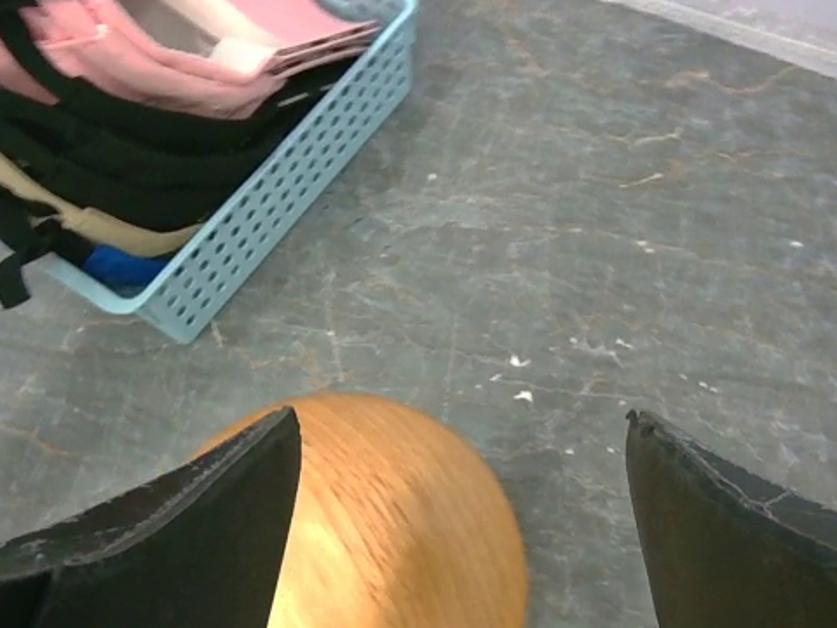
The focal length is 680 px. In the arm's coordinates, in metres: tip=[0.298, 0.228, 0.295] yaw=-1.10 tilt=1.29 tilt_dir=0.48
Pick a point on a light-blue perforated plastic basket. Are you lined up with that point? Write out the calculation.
Light-blue perforated plastic basket: at (180, 302)
Where the gripper would land if lowered vertically: (467, 495)
Error right in the picture ≈ -0.187 m
Error up in the picture ≈ 0.158 m
Picture right, in the arm's axes = (cos(yaw), sin(yaw)) = (cos(-1.10), sin(-1.10)) = (0.454, -0.891)
Picture up, in the arm's axes = (-sin(yaw), cos(yaw)) = (0.891, 0.454)
Move = error right × picture right + error up × picture up = -0.187 × (0.454, -0.891) + 0.158 × (0.891, 0.454) = (0.056, 0.238) m
Target = tip + move = (0.298, 0.228) + (0.056, 0.238) = (0.354, 0.466) m
Distance to move = √(0.056² + 0.238²) = 0.244 m
Lined up (within 0.02 m)? 0.244 ≥ 0.02, so no
